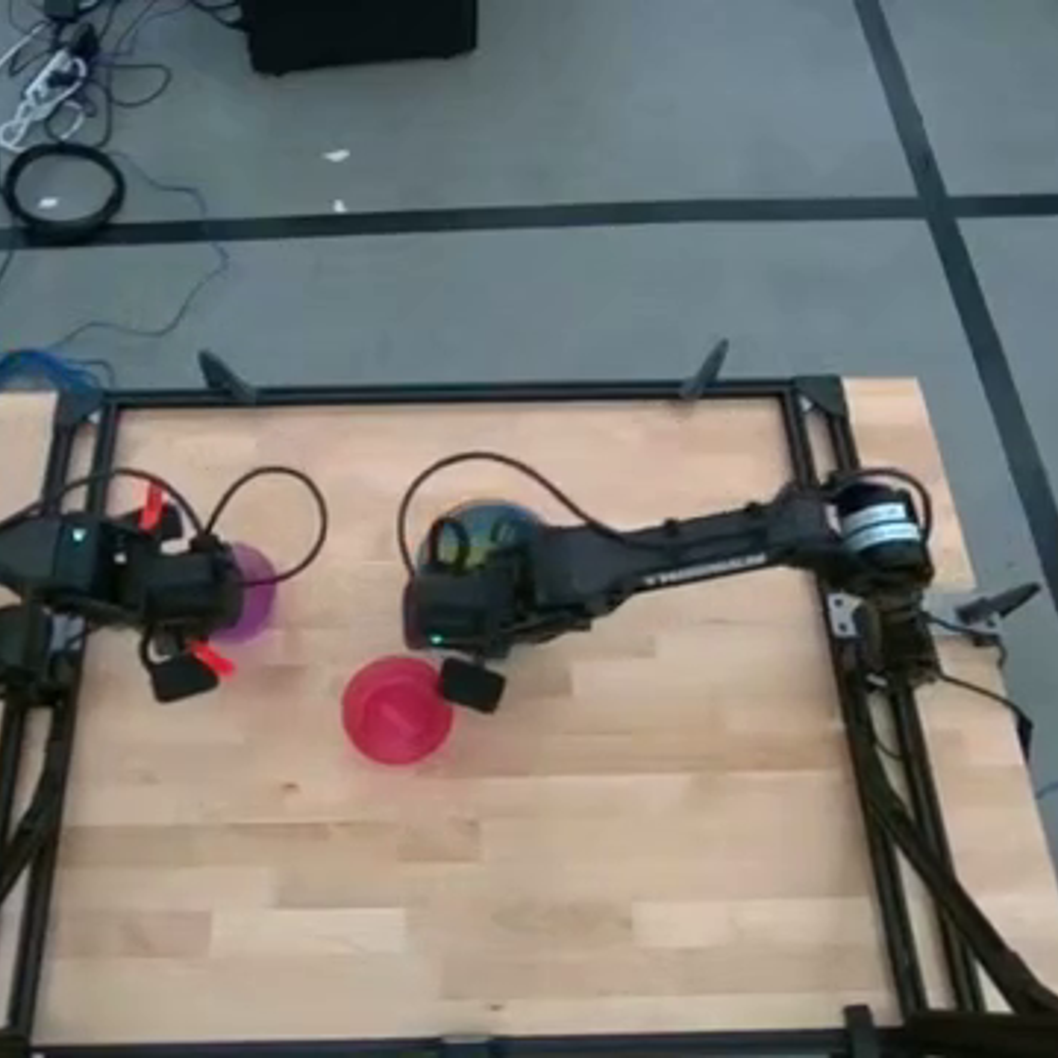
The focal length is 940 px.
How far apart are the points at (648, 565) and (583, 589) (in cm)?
5.1
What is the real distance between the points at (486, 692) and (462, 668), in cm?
3.1
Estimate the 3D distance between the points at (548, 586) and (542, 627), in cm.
3.6
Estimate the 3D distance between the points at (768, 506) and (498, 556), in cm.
21.4
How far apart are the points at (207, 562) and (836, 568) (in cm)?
48.4
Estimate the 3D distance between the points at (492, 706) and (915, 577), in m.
0.374
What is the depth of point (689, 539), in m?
0.693
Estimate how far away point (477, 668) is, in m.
0.868
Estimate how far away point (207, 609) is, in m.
0.768
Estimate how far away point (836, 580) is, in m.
0.695
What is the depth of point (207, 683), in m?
0.872
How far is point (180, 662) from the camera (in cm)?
87.5
